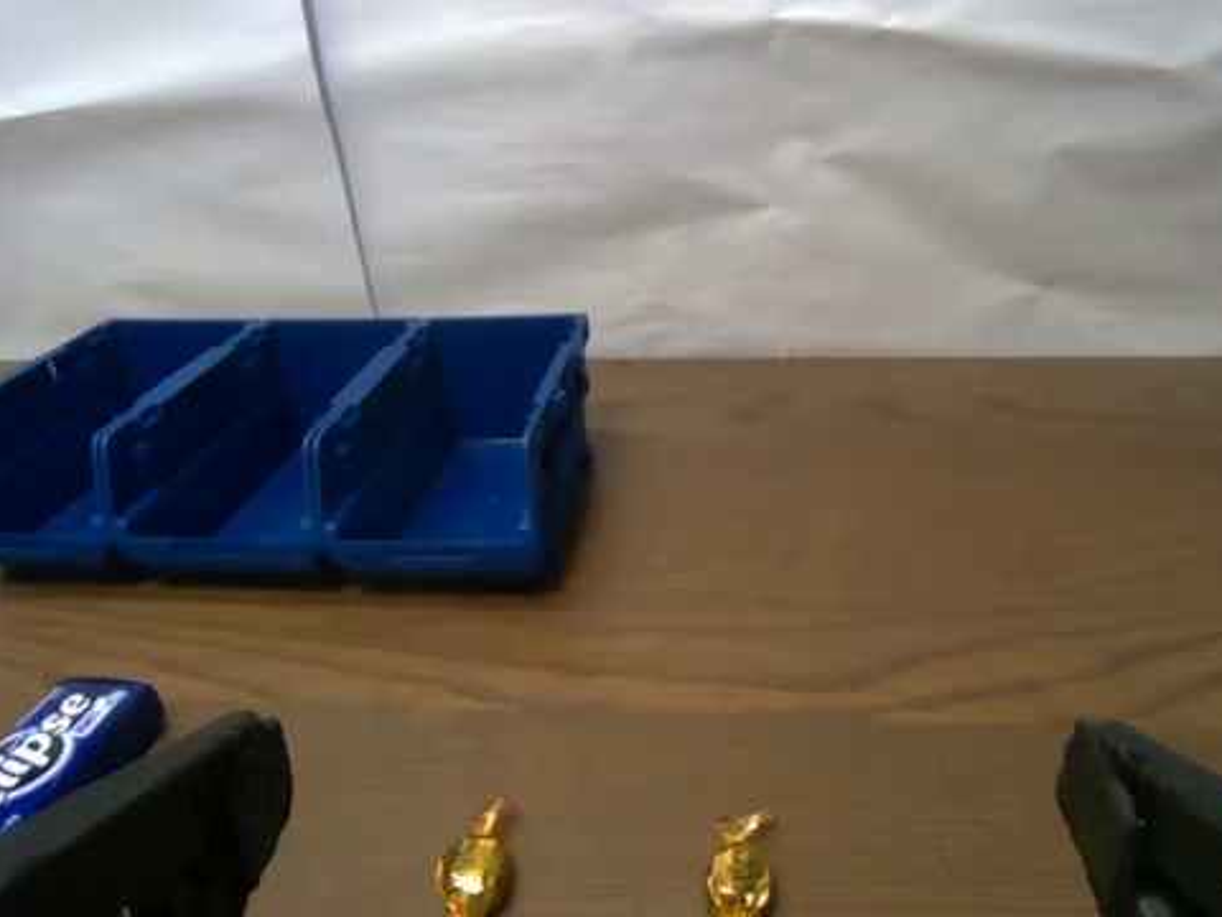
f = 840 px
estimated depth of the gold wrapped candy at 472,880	0.26 m
